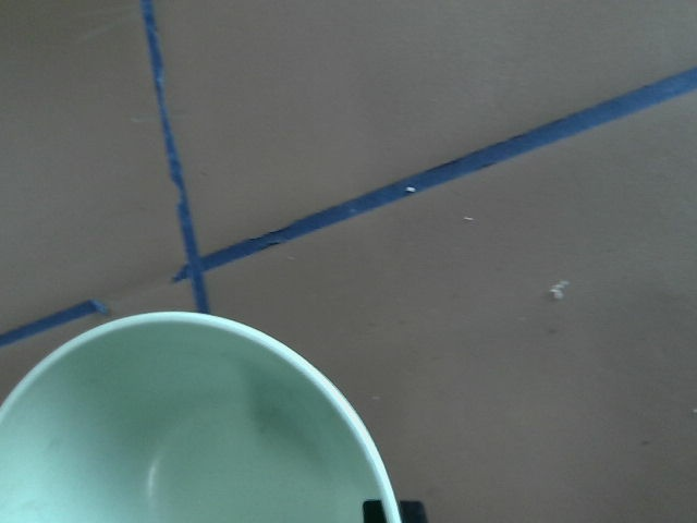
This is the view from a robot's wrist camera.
Operator: Need depth of the point at x=355, y=187 from the camera. Measure in inches.
Robot: 11.4 inches
Operator: Along the viewing direction, how far away is the point at x=75, y=178? Measure in inches.
Robot: 14.8 inches
Operator: distance camera the point at x=545, y=314
Measure in inches.
Robot: 9.6 inches
Operator: Okay, the point at x=100, y=425 versus the point at x=601, y=207: which one's closer to the camera?
Robot: the point at x=100, y=425
